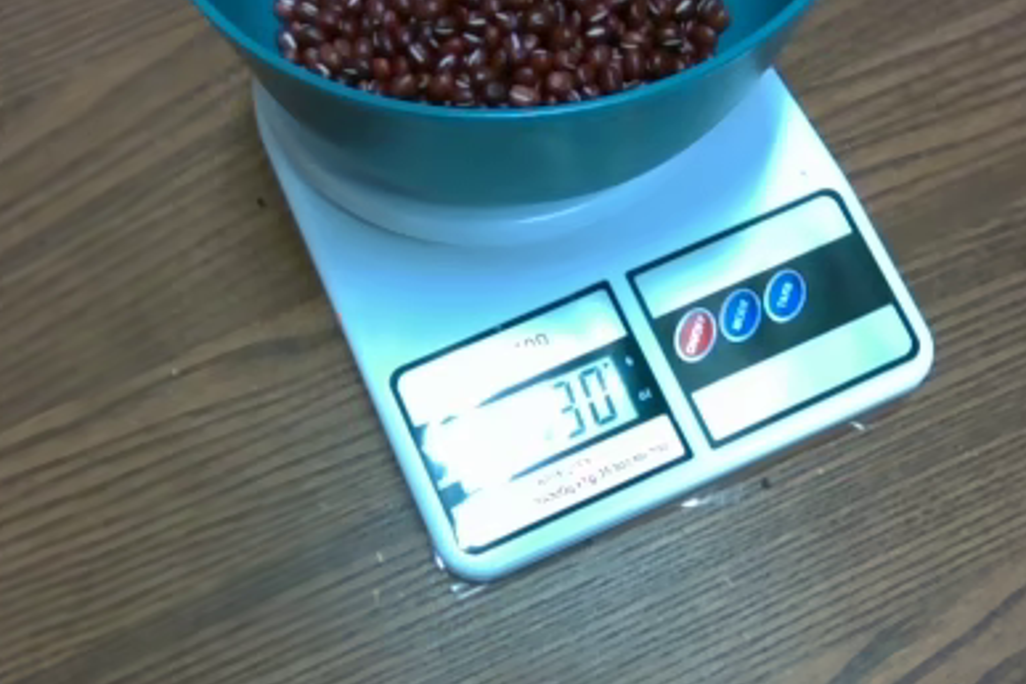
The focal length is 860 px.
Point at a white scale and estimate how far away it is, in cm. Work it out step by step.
Location: (627, 335)
Opposite edges: (351, 346), (824, 143)
Span in pixels = sqrt((824 - 351)^2 + (346 - 143)^2) = 515 px
Actual span ≈ 15.1 cm
Depth = focal length * actual span / span in pixels = 860 * 15.1 / 515 = 25.2 cm
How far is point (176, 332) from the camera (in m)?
0.266
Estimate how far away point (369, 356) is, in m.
0.240
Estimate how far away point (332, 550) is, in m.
0.245
